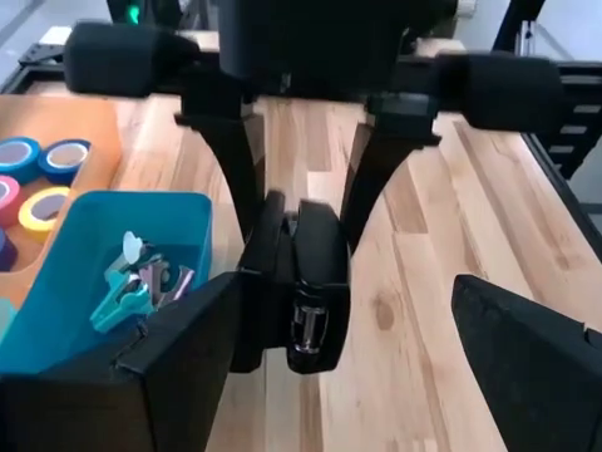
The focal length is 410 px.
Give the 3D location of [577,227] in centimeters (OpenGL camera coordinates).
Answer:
(32.7, -0.2, -46.8)

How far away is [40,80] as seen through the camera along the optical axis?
0.622m

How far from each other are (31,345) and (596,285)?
0.526 metres

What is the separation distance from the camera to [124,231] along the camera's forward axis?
41.4cm

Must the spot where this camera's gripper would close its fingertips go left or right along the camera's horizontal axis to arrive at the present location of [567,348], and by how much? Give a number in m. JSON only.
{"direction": "right", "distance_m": 0.031}

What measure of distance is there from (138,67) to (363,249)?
1.063ft

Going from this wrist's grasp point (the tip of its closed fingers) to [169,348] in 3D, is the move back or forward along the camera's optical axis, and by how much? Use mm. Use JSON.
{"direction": "back", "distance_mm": 42}

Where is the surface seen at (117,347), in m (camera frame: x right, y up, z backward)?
(-0.031, -0.020, -0.068)

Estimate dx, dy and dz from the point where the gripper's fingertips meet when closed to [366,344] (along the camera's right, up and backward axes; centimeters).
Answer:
(4.7, -8.7, -25.6)

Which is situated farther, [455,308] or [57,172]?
[57,172]

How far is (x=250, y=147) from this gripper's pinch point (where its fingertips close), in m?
0.088

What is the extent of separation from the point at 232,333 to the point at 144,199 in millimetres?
319

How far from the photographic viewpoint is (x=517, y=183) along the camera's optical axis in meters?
0.515

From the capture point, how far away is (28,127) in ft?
1.678

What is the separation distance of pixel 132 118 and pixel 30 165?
0.495ft

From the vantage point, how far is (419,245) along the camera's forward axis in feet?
1.455

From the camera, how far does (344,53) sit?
0.346 feet

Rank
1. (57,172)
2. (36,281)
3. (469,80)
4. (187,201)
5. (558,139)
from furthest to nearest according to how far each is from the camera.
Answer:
(558,139) > (57,172) > (187,201) > (36,281) > (469,80)

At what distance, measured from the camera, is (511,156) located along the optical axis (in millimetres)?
552

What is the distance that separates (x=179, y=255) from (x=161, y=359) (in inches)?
14.63

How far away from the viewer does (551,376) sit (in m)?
0.068

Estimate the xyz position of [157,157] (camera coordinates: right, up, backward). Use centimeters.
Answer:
(-18.2, 8.7, -52.1)

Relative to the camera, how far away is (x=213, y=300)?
87 mm

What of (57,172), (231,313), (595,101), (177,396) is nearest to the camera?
(177,396)

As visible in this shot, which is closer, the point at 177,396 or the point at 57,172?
the point at 177,396

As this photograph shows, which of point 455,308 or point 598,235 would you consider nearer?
point 455,308

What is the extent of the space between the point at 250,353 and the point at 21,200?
0.437 m
